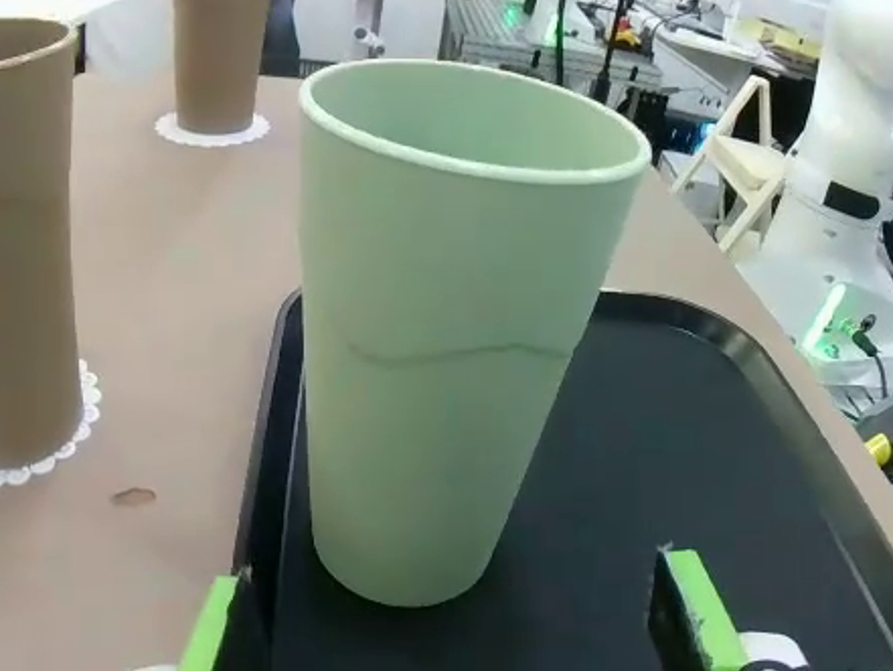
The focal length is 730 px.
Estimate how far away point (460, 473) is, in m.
0.18
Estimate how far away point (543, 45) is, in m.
1.39
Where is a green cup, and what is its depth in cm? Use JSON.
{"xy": [458, 325], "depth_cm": 15.5}
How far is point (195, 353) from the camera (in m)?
0.33
